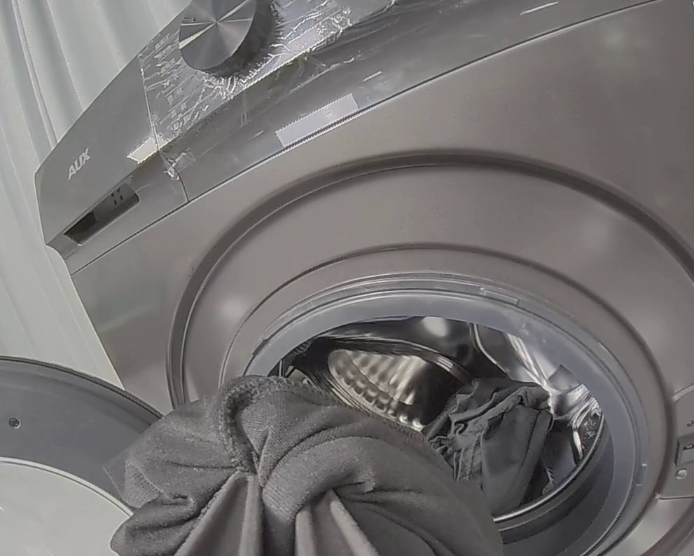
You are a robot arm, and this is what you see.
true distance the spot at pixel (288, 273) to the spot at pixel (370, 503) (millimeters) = 178
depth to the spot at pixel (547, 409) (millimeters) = 420
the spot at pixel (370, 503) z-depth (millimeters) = 76
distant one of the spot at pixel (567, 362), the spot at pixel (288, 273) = spot at pixel (288, 273)
